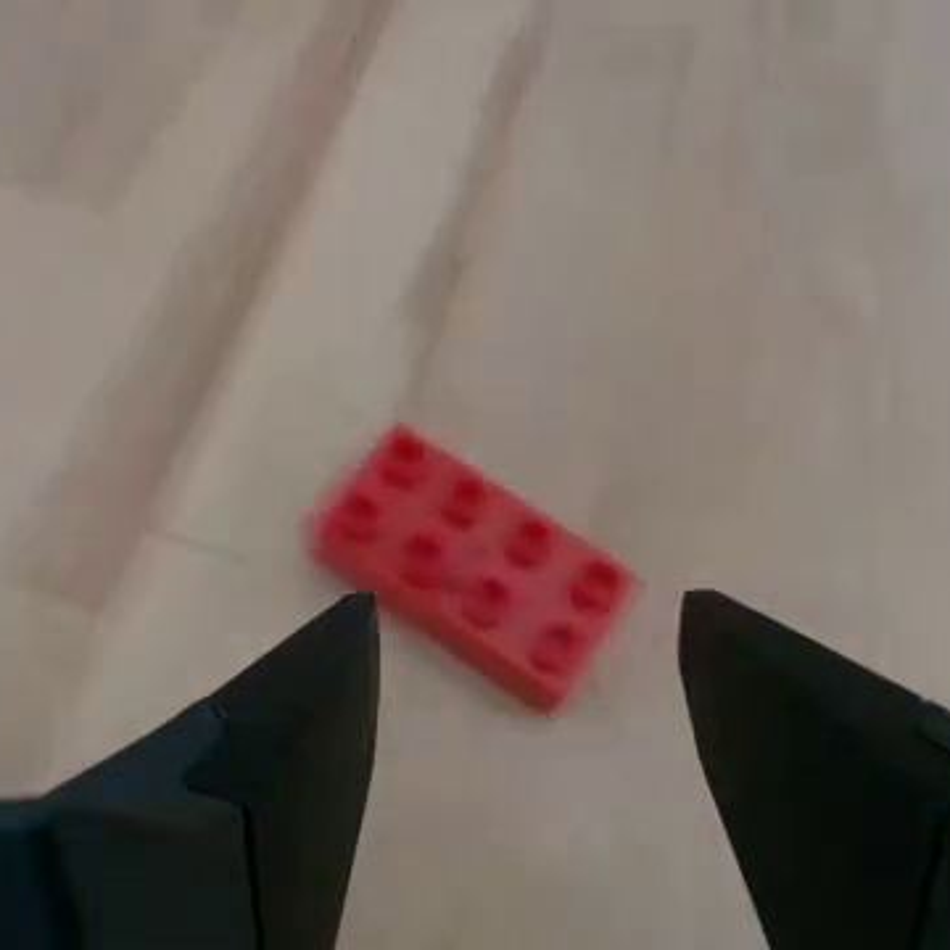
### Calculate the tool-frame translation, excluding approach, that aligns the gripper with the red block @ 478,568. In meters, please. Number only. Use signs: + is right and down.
(-0.004, 0.023)

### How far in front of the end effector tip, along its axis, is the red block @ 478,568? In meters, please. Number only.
0.063

